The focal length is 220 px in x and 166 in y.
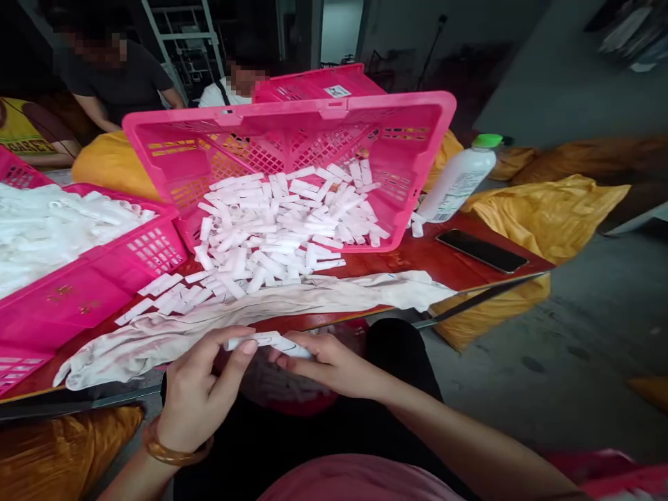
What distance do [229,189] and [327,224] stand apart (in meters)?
0.271

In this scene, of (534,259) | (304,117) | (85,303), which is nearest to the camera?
(85,303)

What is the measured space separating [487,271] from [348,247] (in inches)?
11.27

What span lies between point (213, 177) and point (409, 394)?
2.072 ft

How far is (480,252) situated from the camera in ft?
3.287

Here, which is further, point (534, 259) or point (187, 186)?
point (534, 259)

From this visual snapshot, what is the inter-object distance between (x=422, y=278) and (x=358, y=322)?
12.77 inches

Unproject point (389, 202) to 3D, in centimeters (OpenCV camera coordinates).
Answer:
(11.0, -13.4, 50.3)

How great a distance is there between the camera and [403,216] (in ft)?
1.567

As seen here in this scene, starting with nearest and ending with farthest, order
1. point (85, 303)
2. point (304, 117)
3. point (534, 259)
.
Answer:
point (85, 303) → point (304, 117) → point (534, 259)

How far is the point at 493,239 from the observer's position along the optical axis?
599 millimetres

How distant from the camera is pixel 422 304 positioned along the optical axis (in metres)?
0.443

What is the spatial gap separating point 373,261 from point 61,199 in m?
0.613

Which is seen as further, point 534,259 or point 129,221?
point 534,259

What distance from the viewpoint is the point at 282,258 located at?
1.428 ft

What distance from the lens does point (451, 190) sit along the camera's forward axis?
0.566 metres

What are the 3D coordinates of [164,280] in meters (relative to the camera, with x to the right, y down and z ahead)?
(-0.356, 0.085, 0.396)

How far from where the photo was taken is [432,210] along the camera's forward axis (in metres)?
0.626

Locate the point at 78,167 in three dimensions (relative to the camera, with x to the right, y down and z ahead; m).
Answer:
(-0.741, -0.327, 0.494)

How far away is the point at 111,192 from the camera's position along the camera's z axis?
378 mm

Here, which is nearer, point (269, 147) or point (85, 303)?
point (85, 303)

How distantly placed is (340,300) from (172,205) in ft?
1.310

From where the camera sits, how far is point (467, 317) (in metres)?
1.005
